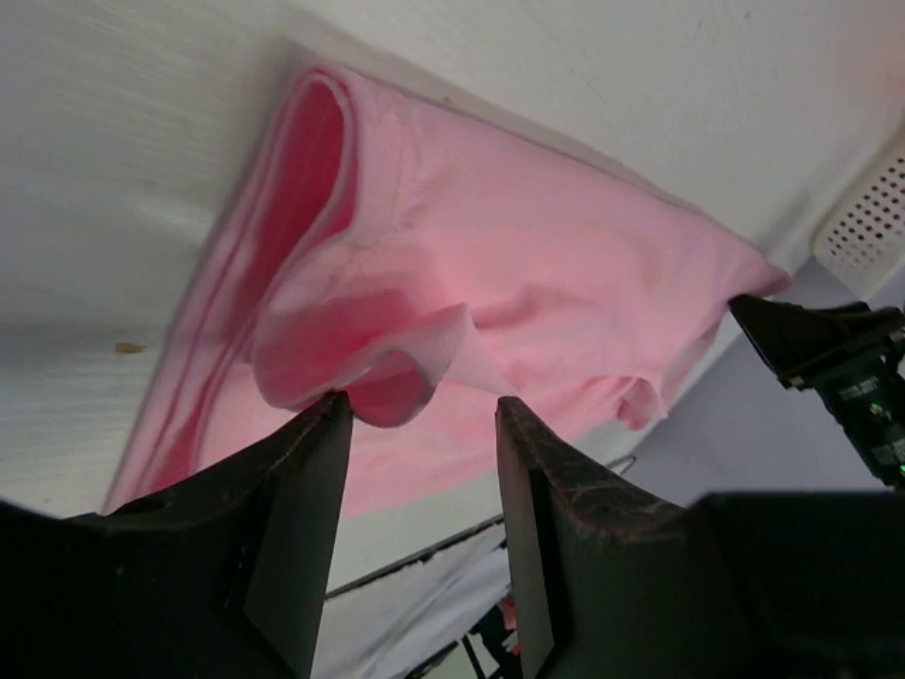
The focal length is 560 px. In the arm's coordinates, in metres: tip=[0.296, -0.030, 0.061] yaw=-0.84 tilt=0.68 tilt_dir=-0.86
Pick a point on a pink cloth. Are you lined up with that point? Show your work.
Pink cloth: at (410, 258)
Going straight down, the gripper lands at: (376, 357)
Gap right in the image ≈ 0.022 m
Gap up in the image ≈ 0.018 m
Image right, in the arm's axes = (cos(yaw), sin(yaw)) = (cos(-0.84), sin(-0.84)) = (0.667, -0.745)
Image up, in the arm's axes = (-sin(yaw), cos(yaw)) = (0.745, 0.667)
Move = gap right × image right + gap up × image up = 0.022 × (0.667, -0.745) + 0.018 × (0.745, 0.667) = (0.028, -0.004) m
Goal = tip + move = (0.296, -0.030) + (0.028, -0.004) = (0.324, -0.034) m
Length of the move = √(0.028² + (-0.004)²) = 0.028 m
Lined up (within 0.02 m)? 0.028 ≥ 0.02, so no
